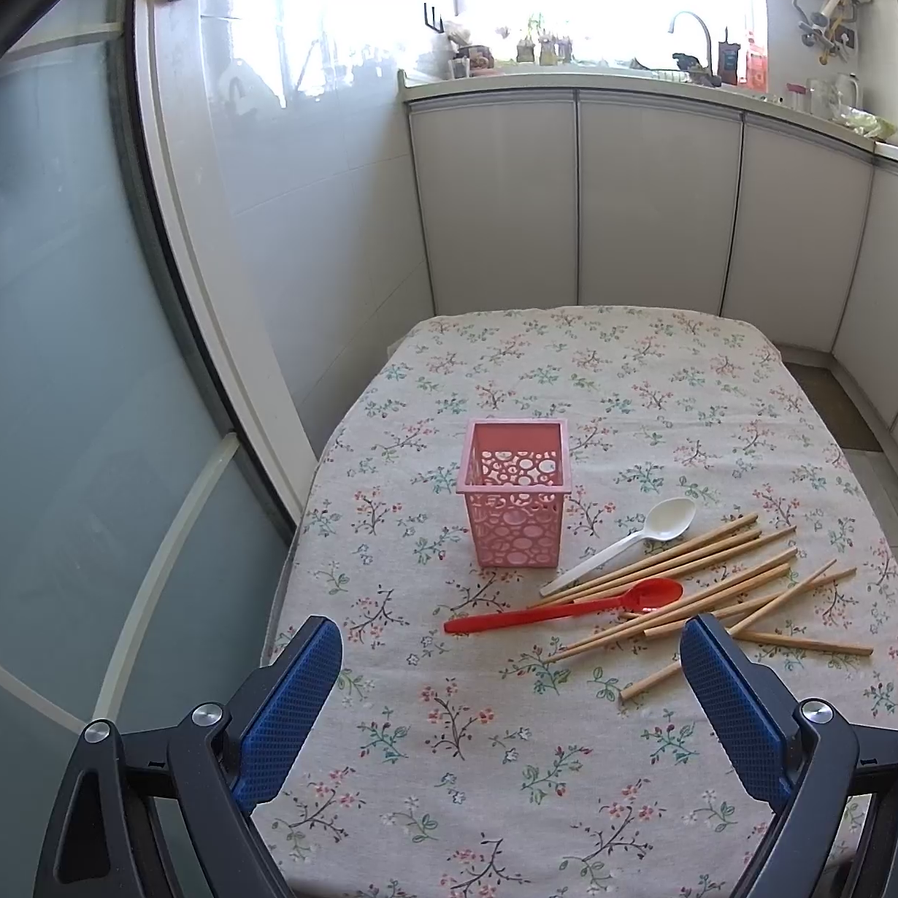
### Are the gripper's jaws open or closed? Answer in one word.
Open

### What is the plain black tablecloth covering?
The tablecloth is not plain black; it is a pale cloth with a floral pattern, and it covers the table.

### Teleop here, how wide is the pink perforated utensil holder @ (x=515, y=502) so I can set the jaws?
Around 72 mm

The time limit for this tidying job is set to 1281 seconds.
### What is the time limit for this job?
The time limit for this job is 1281 seconds.

### What's the biggest dimension of the pink perforated utensil holder @ (x=515, y=502)?
Around 121 mm

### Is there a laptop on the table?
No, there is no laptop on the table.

### What's the depth of the red spoon @ (x=569, y=606) in this frame?
Around 340 mm

